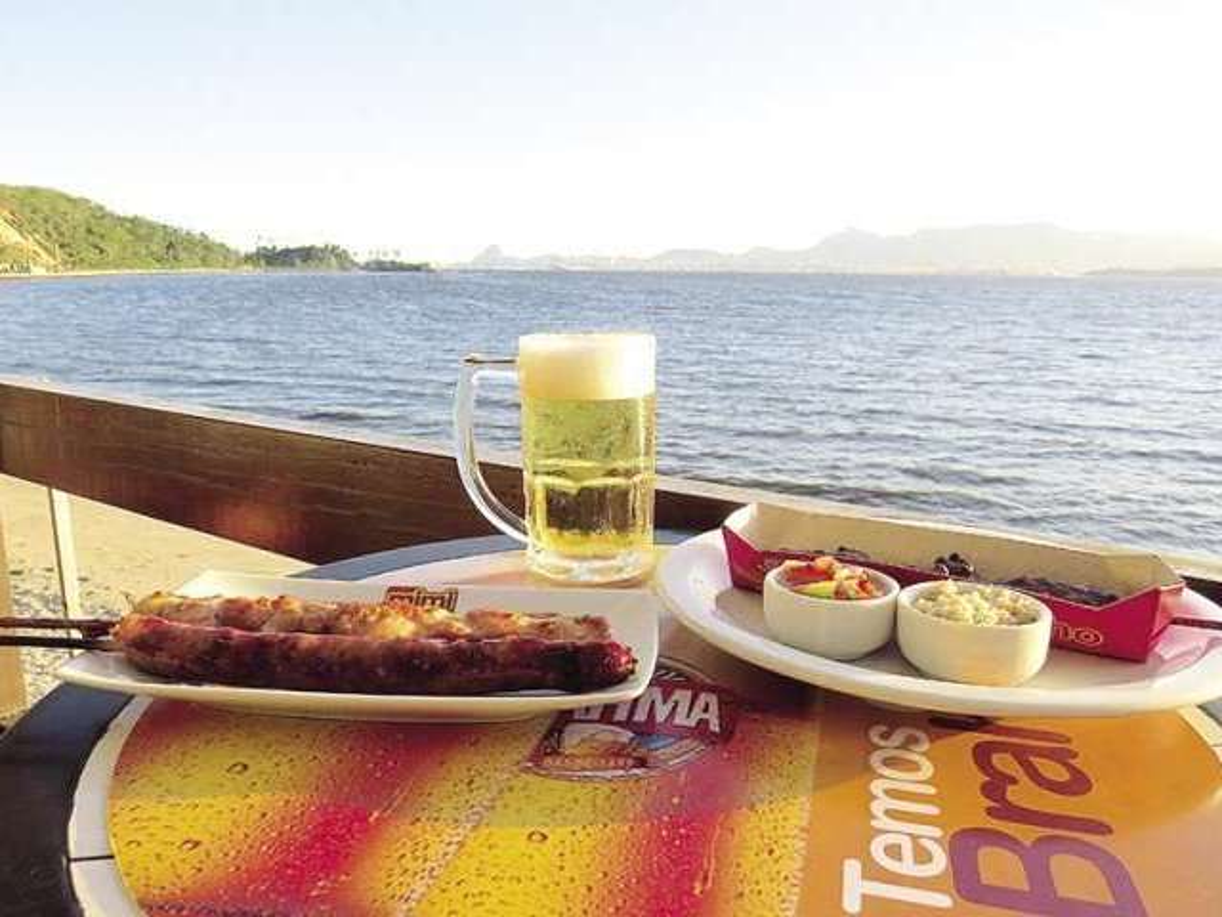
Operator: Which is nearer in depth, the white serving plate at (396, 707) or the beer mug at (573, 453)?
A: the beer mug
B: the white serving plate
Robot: B
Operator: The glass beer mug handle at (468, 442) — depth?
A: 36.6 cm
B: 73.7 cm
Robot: B
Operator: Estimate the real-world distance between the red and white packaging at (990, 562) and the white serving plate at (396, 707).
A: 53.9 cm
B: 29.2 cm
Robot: B
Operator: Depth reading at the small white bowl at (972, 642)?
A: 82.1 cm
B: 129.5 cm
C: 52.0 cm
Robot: C
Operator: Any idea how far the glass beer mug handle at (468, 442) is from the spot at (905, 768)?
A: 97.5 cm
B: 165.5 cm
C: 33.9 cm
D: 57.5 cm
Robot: C
